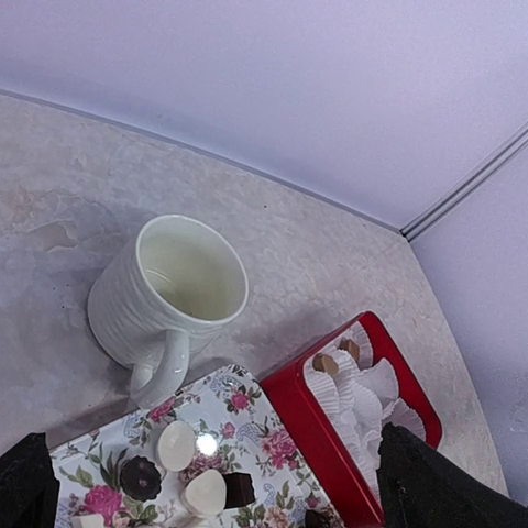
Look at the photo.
With y growing downward, would a filter keeping objects whose y is smaller than the y of the white mug keep the dark sweet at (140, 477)? No.
If this photo were flipped horizontally, would the dark sweet appear on the left or right side of the gripper? Right.
